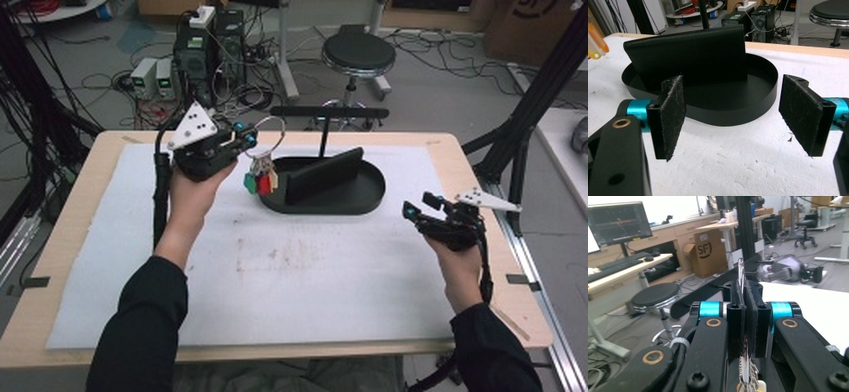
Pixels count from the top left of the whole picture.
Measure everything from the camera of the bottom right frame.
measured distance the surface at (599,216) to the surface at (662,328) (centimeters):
106.2
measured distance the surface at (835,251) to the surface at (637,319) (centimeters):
295.4
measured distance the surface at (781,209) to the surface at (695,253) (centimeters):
272.2
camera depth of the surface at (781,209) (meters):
4.012
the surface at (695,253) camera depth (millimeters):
2504
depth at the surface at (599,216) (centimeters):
141.8
